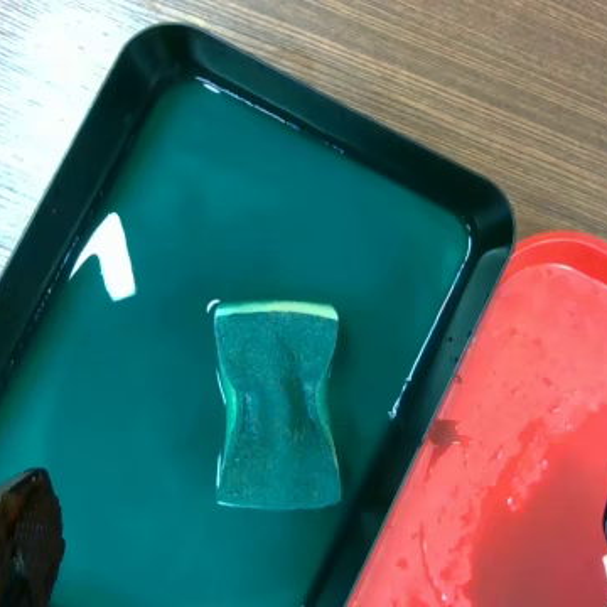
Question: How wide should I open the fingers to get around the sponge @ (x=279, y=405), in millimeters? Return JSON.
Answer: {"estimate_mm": 45}

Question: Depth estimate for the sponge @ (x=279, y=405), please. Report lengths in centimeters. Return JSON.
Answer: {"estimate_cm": 24.0}

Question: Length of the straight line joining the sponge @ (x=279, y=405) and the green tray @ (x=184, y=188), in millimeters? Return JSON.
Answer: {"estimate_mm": 113}

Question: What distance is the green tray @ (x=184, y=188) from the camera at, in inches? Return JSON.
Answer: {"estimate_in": 10.3}

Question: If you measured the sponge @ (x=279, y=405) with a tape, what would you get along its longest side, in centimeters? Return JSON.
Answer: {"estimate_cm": 9.0}

